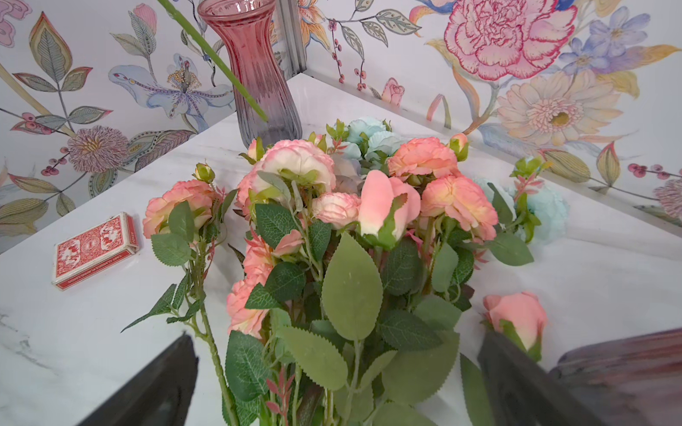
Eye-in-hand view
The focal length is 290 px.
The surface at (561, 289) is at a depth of 12.8 inches.
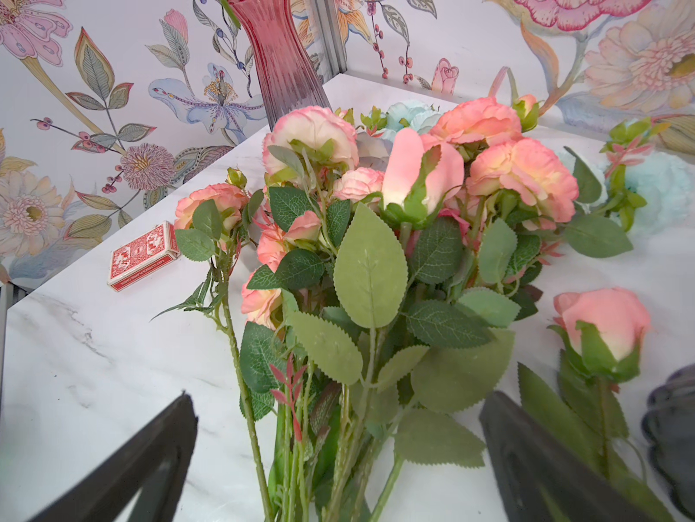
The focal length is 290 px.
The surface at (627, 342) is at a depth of 7.7 inches.
